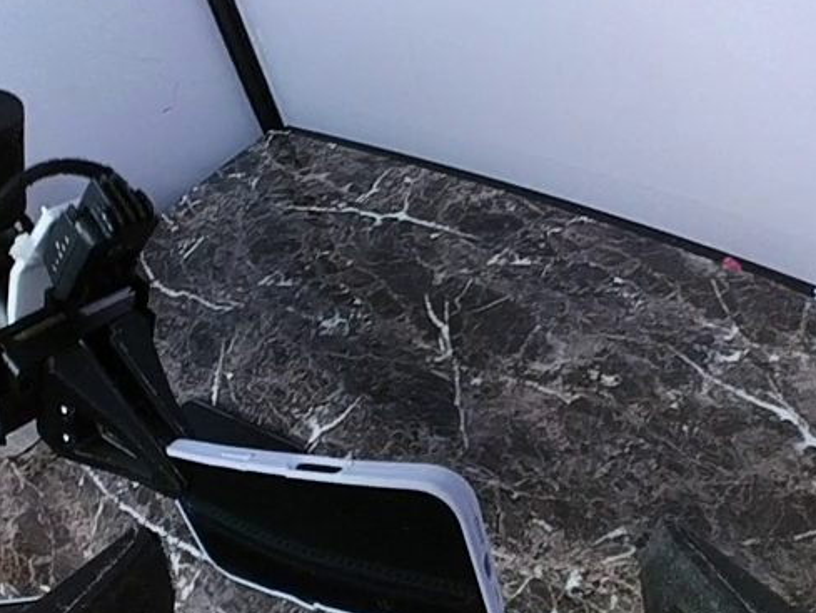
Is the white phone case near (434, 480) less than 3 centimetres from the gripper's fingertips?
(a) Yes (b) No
b
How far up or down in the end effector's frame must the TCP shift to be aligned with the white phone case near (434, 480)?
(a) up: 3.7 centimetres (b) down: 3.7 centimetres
b
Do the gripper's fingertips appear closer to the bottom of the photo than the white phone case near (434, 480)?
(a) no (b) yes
b
